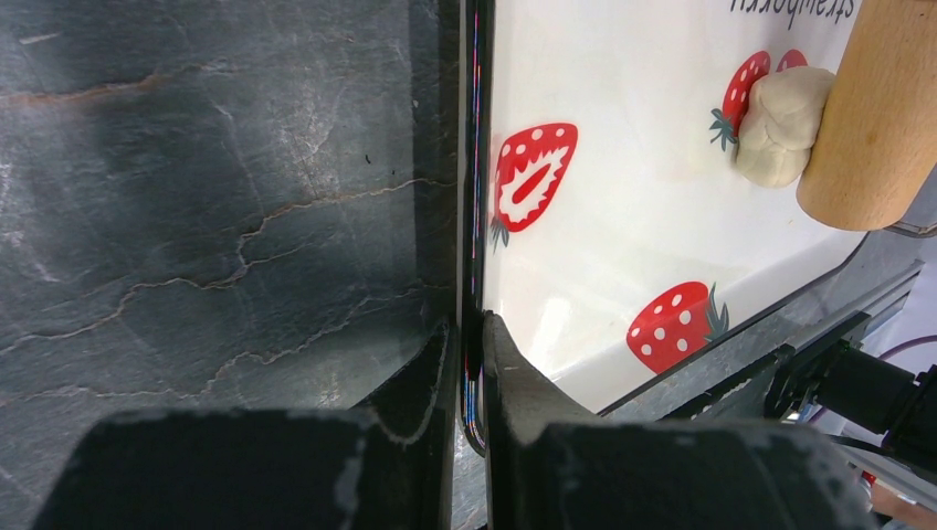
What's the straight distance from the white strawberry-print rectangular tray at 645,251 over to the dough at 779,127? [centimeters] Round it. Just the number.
7
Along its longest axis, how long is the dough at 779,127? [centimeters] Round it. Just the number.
5
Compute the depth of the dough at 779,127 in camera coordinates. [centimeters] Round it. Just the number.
19
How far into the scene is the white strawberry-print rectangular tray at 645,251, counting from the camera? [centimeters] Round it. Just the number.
20
